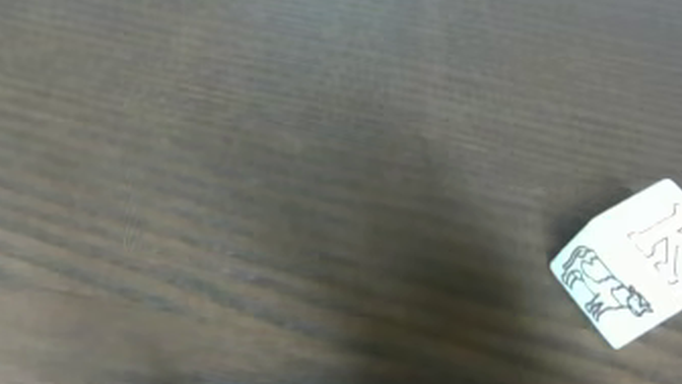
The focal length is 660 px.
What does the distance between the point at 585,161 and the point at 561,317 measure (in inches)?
2.31

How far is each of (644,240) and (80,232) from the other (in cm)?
15.9

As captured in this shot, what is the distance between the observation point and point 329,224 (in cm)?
20.7

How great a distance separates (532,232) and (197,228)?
105mm

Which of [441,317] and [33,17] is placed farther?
[33,17]

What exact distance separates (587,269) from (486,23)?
0.362 feet

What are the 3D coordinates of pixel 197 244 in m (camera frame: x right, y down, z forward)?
(-0.044, 0.016, 0.197)

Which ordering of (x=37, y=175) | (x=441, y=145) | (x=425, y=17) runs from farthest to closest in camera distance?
1. (x=425, y=17)
2. (x=441, y=145)
3. (x=37, y=175)

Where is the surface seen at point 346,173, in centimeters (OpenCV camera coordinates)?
(0.1, -0.6, 21.7)

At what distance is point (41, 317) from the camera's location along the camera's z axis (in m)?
0.178

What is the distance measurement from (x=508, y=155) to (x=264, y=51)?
0.302ft

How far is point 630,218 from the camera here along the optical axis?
7.38 inches

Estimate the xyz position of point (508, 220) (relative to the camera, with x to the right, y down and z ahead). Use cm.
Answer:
(5.2, 0.9, 21.6)

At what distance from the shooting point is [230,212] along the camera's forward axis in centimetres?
20.4

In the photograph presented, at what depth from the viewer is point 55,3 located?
239mm

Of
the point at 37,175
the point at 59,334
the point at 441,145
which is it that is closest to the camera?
the point at 59,334

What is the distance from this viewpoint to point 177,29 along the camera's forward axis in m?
0.240

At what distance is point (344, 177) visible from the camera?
8.51 inches

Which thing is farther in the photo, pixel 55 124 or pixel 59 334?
pixel 55 124

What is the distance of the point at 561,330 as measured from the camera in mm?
200

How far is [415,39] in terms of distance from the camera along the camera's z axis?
25.1 cm

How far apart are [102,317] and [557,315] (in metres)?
0.133
